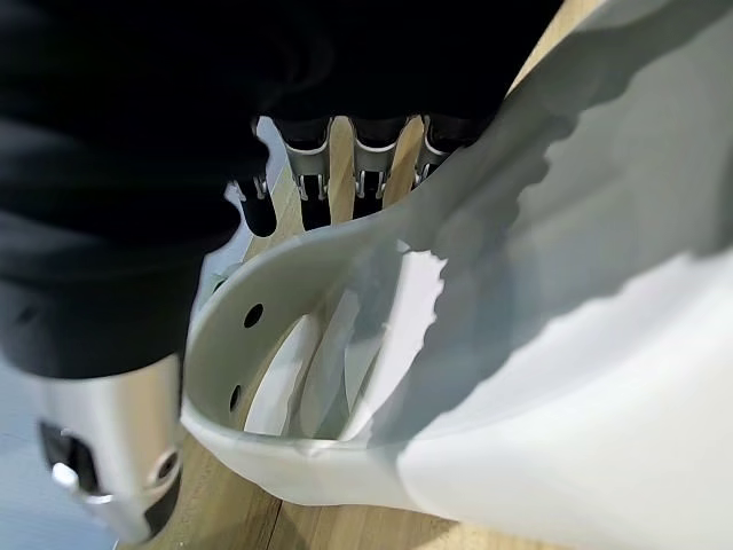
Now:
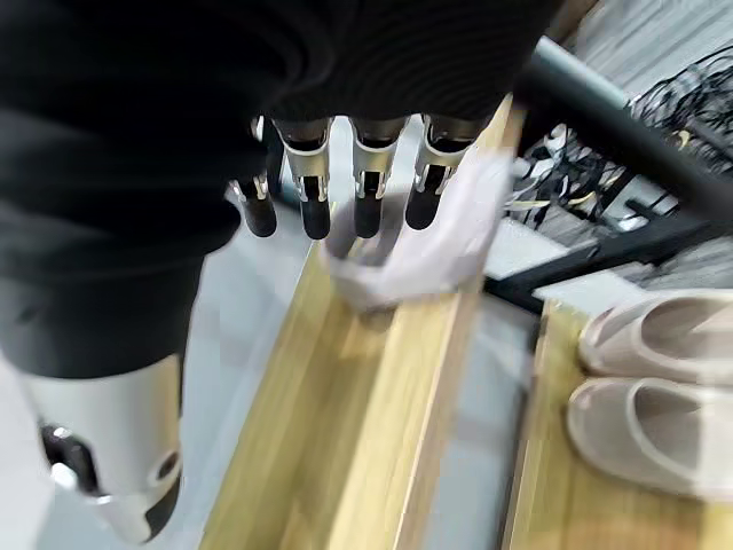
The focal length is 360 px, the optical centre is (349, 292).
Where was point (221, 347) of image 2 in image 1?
hidden
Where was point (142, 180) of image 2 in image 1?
on the gripper
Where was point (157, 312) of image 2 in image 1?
on the gripper
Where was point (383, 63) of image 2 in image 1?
on the gripper
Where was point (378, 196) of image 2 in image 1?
on the gripper
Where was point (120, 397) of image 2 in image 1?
on the gripper
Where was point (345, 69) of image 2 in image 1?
on the gripper
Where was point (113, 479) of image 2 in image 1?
on the gripper
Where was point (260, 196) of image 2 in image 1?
on the gripper
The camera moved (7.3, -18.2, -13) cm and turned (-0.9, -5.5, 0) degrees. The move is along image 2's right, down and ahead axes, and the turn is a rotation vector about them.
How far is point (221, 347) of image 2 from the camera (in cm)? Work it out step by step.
Same point in image 1: hidden, so can't triangulate
Estimated depth: about 52.1 cm
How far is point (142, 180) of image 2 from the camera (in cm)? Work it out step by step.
Same point in image 1: it moves with the camera, so can't triangulate
Estimated depth: about 4.9 cm
